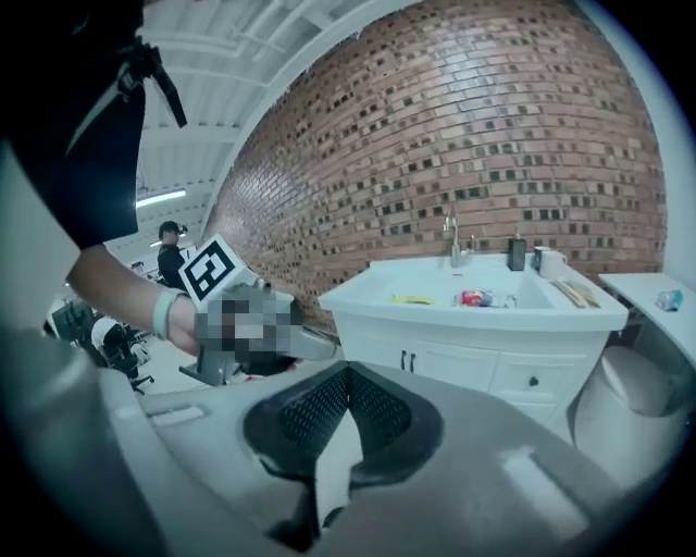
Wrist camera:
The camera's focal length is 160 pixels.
### is pixel <294, 263> more distant from the lens than pixel <409, 258>
Write 1 for yes and 0 for no.
1

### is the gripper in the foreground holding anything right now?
no, nothing visible in its jaws

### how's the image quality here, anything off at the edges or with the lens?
fisheye distortion, dark corners, slightly soft

### Find the distance between pixel <275, 238> and the camera. Answer in millimeters.
1583

### Depth to the doors at <448, 369>, please. Answer in millimeters.
463

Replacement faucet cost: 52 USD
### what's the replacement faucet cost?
The replacement faucet costs 52 USD.

### Out of pixel <485, 247> and pixel <245, 277>, which one is the farther away?
pixel <485, 247>

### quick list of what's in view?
A white sink cabinet with a faucet, a dark soap dispenser, a brick wall, a white bin, a black and white marker, a person's arm, another person and an office chair.

